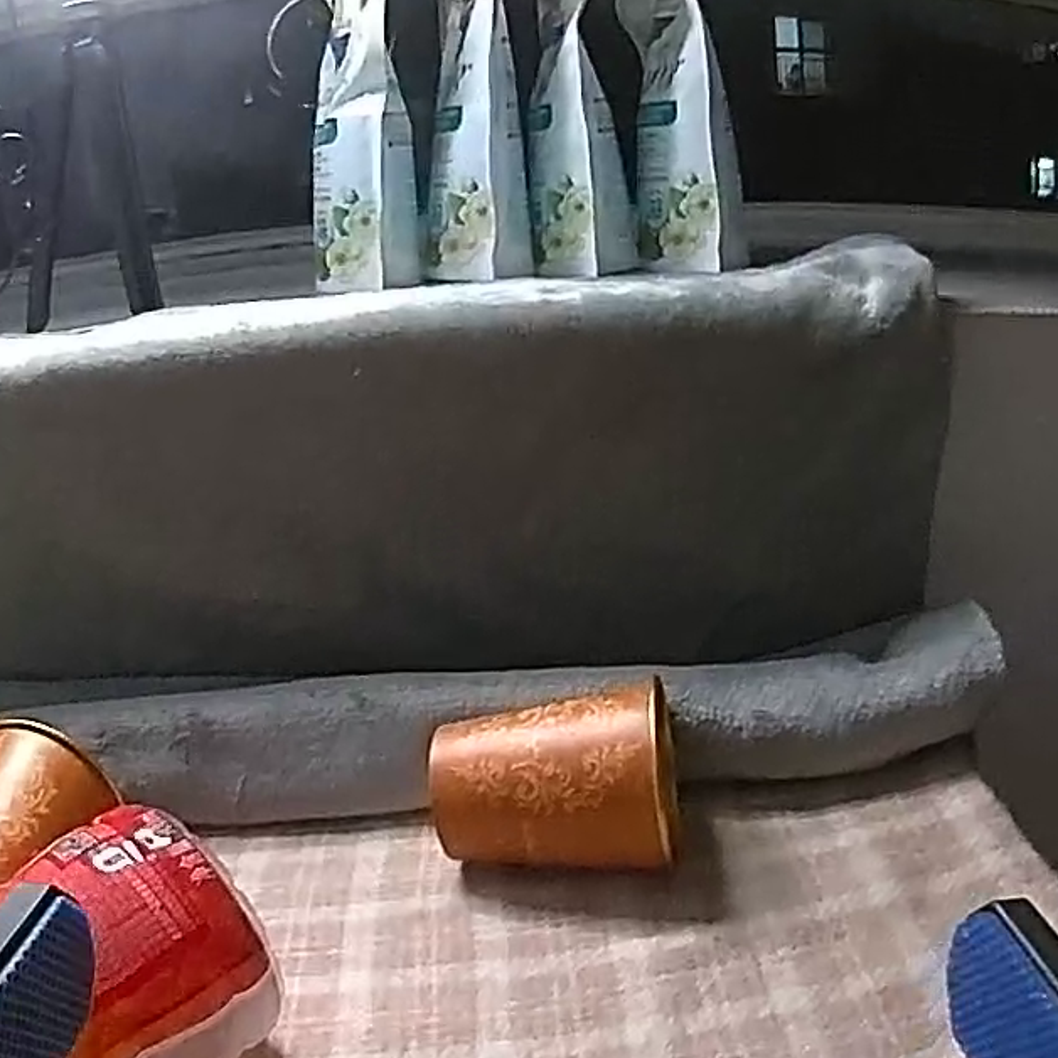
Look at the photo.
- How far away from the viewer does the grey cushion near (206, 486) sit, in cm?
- Somewhere near 41.5 cm.
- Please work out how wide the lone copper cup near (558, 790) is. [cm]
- About 5.9 cm.
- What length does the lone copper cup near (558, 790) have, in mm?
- 86 mm.
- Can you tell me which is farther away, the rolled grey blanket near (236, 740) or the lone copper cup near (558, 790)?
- The rolled grey blanket lies farther out.
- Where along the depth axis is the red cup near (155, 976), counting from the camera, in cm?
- Looks like 24.8 cm.
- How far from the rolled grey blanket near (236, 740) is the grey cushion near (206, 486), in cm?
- Estimated: 10.5 cm.
